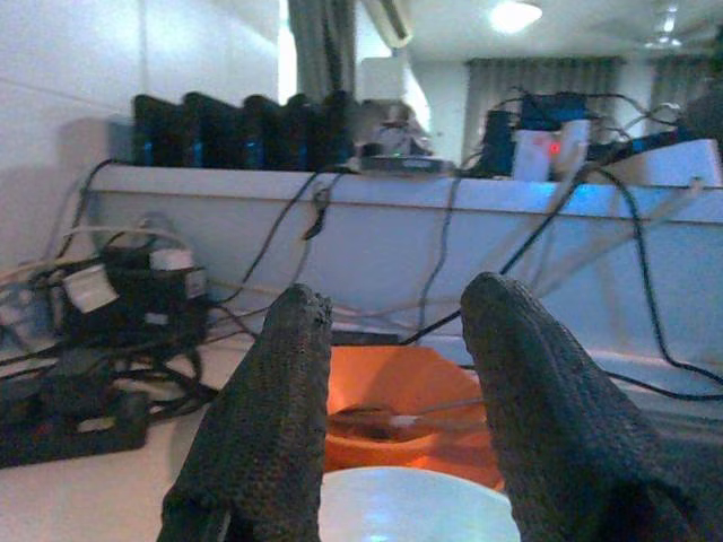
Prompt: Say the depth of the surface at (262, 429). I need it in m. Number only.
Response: 0.061

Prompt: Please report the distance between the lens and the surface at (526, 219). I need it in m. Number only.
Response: 0.514

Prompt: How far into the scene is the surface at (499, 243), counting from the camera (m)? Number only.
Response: 0.526

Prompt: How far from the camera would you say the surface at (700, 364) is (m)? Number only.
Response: 0.494

